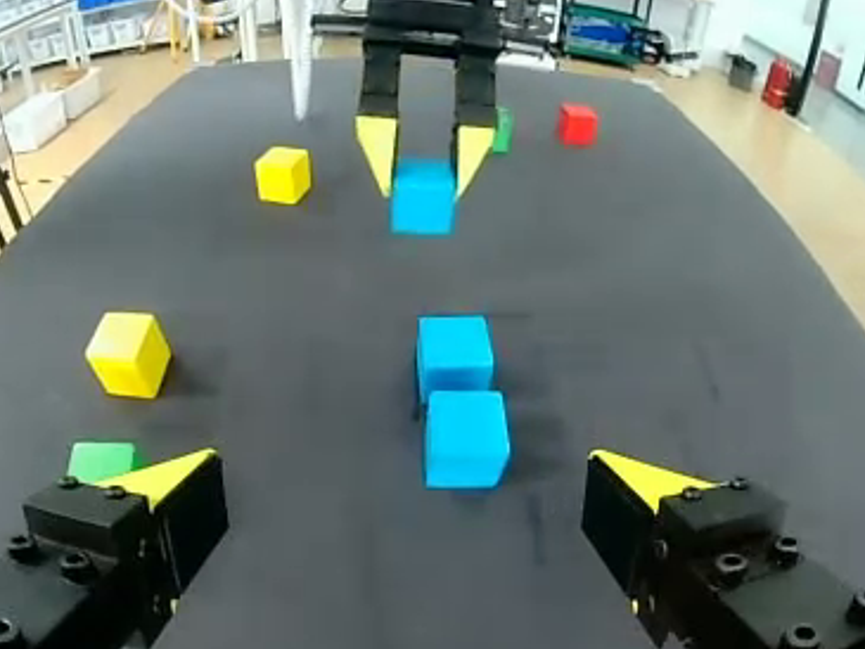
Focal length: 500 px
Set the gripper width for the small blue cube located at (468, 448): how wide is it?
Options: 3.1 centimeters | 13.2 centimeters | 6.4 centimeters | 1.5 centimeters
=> 3.1 centimeters
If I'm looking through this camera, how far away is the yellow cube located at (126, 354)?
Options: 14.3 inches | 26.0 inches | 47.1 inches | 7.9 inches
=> 7.9 inches
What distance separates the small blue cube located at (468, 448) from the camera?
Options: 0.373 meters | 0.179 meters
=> 0.179 meters
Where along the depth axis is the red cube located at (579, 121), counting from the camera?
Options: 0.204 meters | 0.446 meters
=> 0.446 meters
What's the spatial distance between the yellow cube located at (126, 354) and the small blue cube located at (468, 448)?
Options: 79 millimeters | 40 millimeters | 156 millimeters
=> 156 millimeters
